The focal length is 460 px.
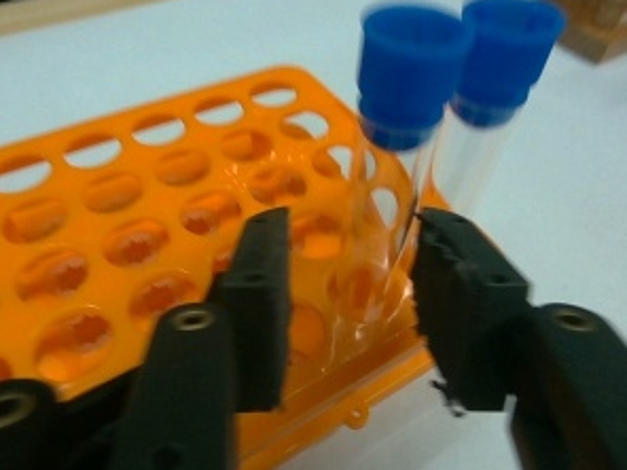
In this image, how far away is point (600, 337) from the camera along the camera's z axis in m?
0.06

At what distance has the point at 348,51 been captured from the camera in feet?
0.95

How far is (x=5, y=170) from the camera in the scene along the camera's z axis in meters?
0.15

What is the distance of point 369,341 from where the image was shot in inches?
4.48

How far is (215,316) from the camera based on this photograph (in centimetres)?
7.1

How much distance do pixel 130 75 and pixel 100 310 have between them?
0.640 feet

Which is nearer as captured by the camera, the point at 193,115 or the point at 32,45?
the point at 193,115

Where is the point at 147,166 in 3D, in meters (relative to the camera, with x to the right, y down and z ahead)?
(-0.053, -0.022, 0.147)

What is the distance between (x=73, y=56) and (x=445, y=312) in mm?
284

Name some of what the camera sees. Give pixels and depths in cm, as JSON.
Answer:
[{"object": "orange rack", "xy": [75, 231], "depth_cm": 12.9}]

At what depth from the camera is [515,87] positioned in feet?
0.26

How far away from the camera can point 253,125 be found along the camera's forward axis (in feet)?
0.53

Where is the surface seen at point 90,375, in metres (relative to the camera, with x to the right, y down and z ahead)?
(-0.047, 0.030, 0.097)

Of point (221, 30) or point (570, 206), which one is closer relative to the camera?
point (570, 206)

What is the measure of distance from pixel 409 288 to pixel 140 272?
7.0 centimetres

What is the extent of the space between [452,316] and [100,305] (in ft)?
0.28

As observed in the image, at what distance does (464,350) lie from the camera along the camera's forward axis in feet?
0.24

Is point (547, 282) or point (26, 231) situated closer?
point (26, 231)
